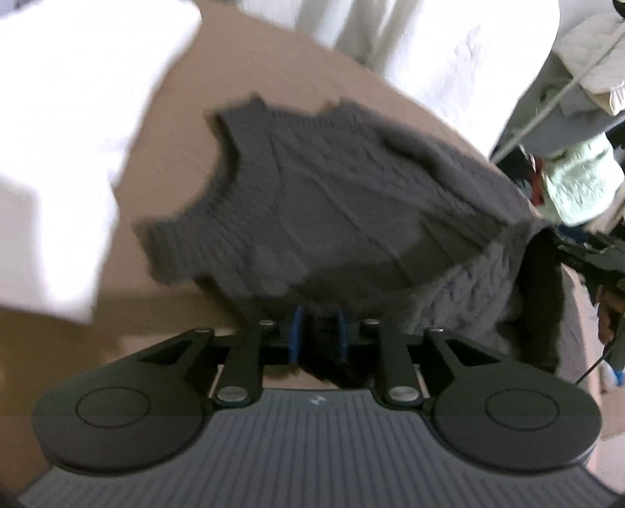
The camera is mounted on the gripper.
please estimate depth for pixel <381, 45>
(in cm) No need to be exact.
Answer:
57
How far would I have to move to get from pixel <226, 126> to pixel <215, 191> in a straight line, in cm? No need to be exact.
Answer:
7
Farther one, pixel <222, 18> or pixel <345, 27>?
Answer:
pixel <345, 27>
What is the Euclidean distance between pixel <345, 27> and pixel <381, 45>, in cm? No need to be exact.
Answer:
12
So how far away from us is pixel <215, 191> in this picture, in cm? No need to be exact.
Answer:
20
Please give distance of pixel <222, 18> from pixel <352, 43>. (in cm) No need to be exact.
Answer:
40
Would you say pixel <352, 43> is behind pixel <278, 135>, depth-wise, from the camera's view? Write 1 for yes and 0 for no.
Answer:
1
